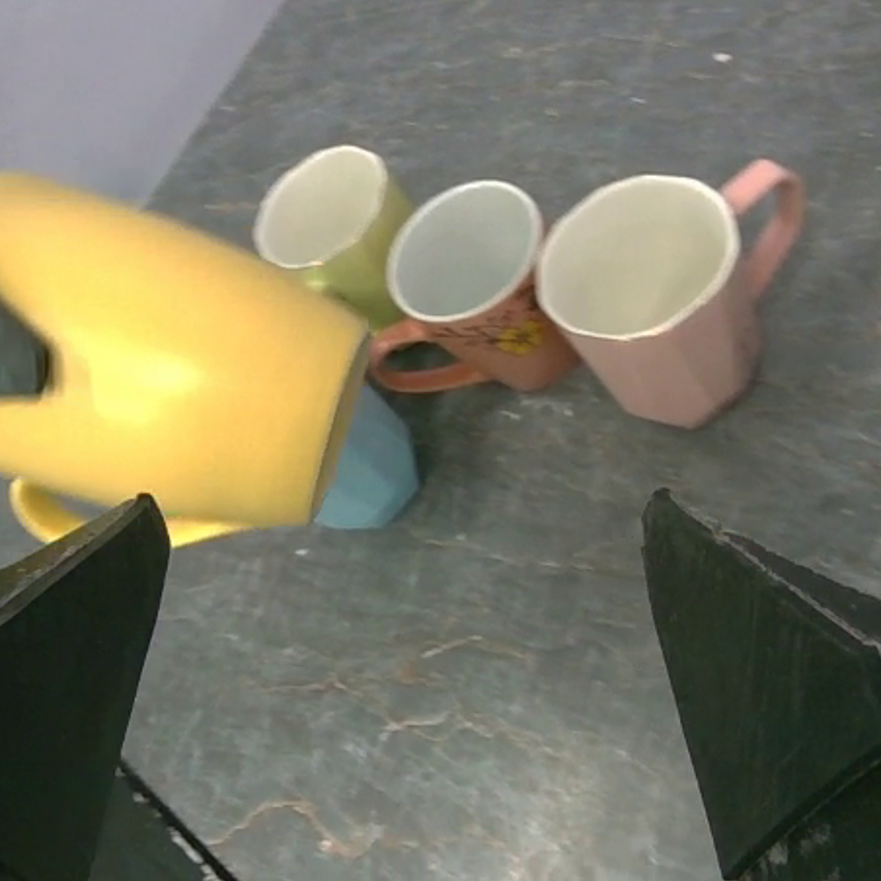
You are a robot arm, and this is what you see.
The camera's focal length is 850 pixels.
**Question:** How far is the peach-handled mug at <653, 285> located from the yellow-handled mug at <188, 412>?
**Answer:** 25.1 centimeters.

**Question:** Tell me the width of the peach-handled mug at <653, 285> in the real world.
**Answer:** 9.2 centimeters.

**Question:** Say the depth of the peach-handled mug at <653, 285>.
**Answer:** 37.8 centimeters.

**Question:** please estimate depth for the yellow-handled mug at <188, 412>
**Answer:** 19.5 centimeters.

